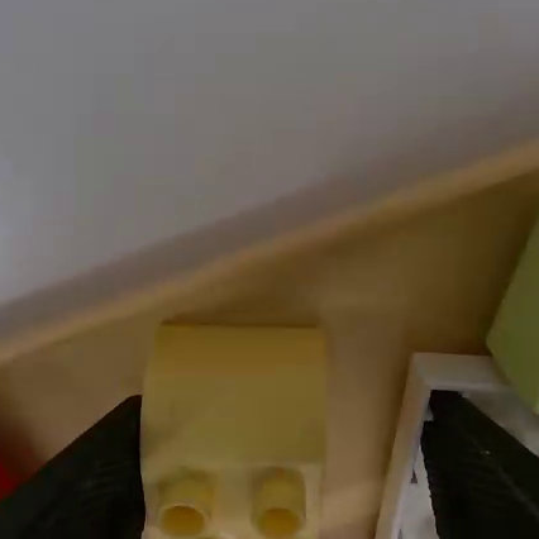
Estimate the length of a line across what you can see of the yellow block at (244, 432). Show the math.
Physical size ~ 2.7 cm
Endpoints: (142, 432), (324, 432)
Size in the image = 324 - 142 = 182 px
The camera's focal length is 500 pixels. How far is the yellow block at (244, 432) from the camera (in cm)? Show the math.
Depth = focal length * physical size / size in the image = 500 * 2.7 / 182 = 7.4 cm
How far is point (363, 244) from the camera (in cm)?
9.3
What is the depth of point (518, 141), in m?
0.086
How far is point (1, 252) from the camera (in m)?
0.096
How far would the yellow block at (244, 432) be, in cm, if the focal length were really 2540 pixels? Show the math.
Depth = focal length * physical size / size in the image = 2540 * 2.7 / 182 = 37.7 cm
